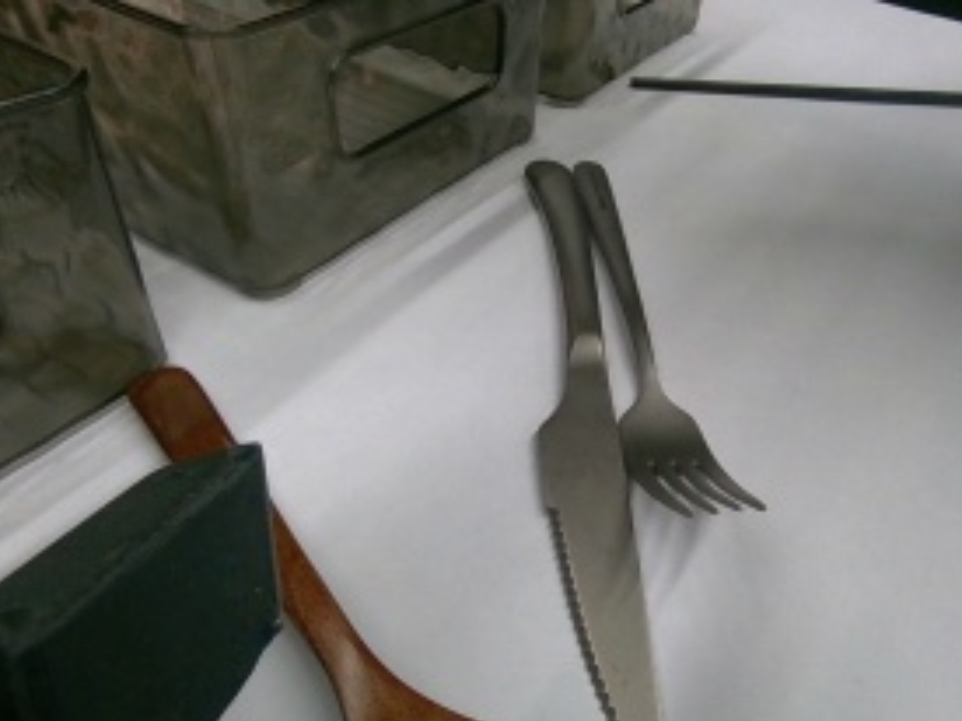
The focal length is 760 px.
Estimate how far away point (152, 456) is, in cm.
18.2
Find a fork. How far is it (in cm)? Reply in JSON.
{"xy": [673, 463], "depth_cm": 19.5}
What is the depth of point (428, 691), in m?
0.150
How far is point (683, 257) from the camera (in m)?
0.269
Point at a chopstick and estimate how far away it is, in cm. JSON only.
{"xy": [683, 85], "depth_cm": 37.1}
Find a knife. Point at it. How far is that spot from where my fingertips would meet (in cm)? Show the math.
Where the fingertips would meet: pixel (641, 470), depth ~ 11.4 cm
Knife: pixel (578, 456), depth ~ 19.4 cm
Ahead = object depth - fingertip depth = 19.4 - 11.4 = 8.0 cm
Right of the fingertips ~ -0.9 cm
Down from the fingertips ~ 0.2 cm
Straight-line distance = sqrt(ahead**2 + right**2 + down**2) = sqrt(8.0**2 + (-0.9)**2 + 0.2**2) = 8.1 cm
